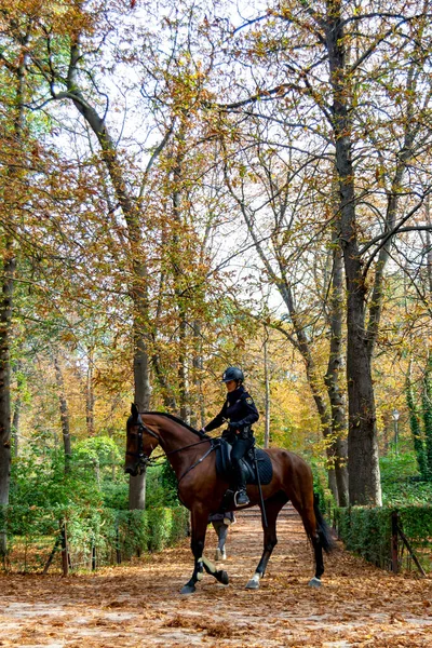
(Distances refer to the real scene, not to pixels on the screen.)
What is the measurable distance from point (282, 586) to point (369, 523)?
11.1ft

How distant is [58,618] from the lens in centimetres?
633

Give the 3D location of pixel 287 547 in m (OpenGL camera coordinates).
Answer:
(2.15, -6.68, -18.34)

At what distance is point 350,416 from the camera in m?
13.4

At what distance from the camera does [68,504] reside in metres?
11.6

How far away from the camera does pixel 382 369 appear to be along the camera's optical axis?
28719mm

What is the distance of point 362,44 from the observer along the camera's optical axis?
1394 centimetres

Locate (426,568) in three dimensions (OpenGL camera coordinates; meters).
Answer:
(3.44, -4.01, -10.04)

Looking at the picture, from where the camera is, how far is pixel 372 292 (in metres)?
16.0

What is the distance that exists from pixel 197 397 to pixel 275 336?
53.6 feet

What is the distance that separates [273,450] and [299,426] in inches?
1048

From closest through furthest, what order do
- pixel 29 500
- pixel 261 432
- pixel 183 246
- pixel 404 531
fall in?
pixel 404 531 < pixel 29 500 < pixel 183 246 < pixel 261 432

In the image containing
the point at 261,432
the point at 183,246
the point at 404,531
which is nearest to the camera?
the point at 404,531

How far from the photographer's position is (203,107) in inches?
443

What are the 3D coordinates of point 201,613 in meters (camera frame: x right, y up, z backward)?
(-0.16, -3.13, -6.61)

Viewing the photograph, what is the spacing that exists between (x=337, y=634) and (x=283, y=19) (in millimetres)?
10261

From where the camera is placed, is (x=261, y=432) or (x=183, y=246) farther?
(x=261, y=432)

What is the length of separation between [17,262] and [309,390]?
568 inches

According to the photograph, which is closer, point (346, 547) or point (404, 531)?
point (404, 531)

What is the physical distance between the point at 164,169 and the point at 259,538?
46.2ft

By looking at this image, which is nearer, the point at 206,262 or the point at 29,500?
the point at 29,500

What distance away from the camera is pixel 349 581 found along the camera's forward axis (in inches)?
380

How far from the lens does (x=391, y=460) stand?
3966cm
